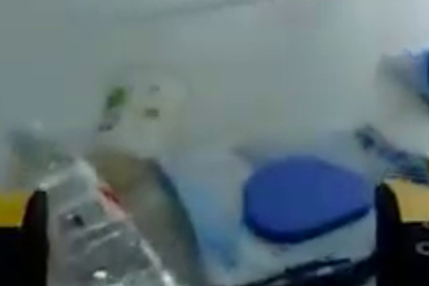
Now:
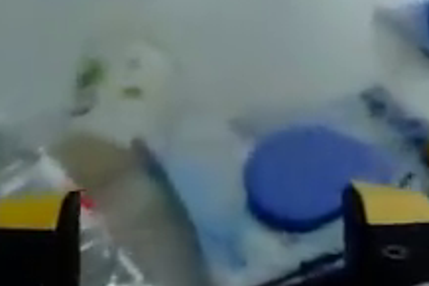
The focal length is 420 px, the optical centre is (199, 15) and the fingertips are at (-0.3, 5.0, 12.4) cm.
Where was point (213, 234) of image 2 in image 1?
[211, 240]
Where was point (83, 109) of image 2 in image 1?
[108, 125]
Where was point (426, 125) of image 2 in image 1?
[415, 156]
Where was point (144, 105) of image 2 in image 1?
[160, 125]
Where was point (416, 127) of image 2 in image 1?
[404, 158]
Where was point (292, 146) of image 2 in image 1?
[288, 172]
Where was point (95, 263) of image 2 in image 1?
[120, 250]
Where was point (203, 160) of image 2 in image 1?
[207, 178]
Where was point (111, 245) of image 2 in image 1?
[136, 236]
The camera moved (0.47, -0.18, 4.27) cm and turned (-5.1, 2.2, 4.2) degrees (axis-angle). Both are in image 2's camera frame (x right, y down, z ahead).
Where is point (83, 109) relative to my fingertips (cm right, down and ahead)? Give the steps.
In image 1: (108, 125)
Lens distortion: too large to triangulate
Estimated depth ≈ 23.6 cm
Right of the camera ≈ -6.8 cm
Down from the camera ≈ 5.5 cm
Offset = (right, down, depth) − fingertips = (-6.8, 5.5, 23.6) − (-0.3, 5.0, 12.4) = (-6.5, 0.5, 11.2) cm
If I closed now, would that point be between the fingertips? no
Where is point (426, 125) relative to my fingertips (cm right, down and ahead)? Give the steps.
In image 1: (415, 156)
Lens distortion: too large to triangulate
Estimated depth ≈ 27.9 cm
Right of the camera ≈ 17.3 cm
Down from the camera ≈ 8.4 cm
Offset = (right, down, depth) − fingertips = (17.3, 8.4, 27.9) − (-0.3, 5.0, 12.4) = (17.6, 3.4, 15.5) cm
If I closed now, would that point be between the fingertips? no
